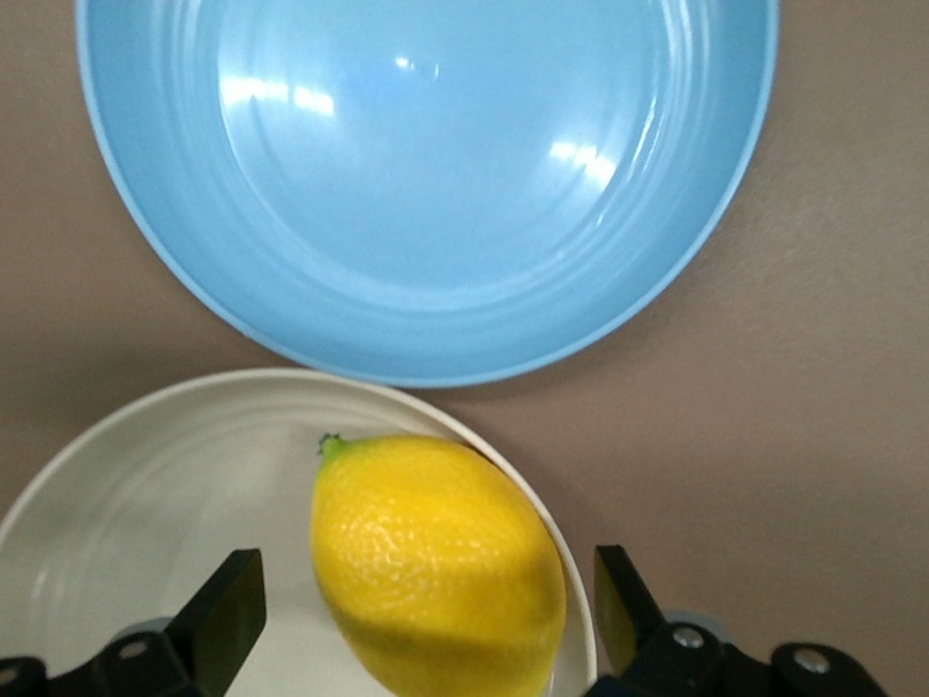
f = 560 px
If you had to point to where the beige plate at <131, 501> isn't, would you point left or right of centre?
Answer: Right.
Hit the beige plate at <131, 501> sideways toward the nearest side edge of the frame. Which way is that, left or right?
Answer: Left.
